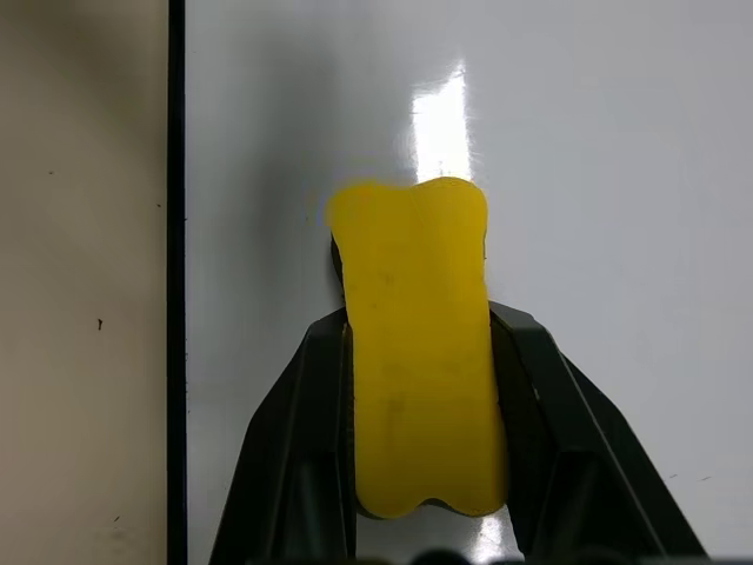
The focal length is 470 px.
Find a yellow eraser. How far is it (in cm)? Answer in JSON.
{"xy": [418, 341], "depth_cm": 8.4}
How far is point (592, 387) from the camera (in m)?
0.069
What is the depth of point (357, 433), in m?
0.079
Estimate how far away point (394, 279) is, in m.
0.089
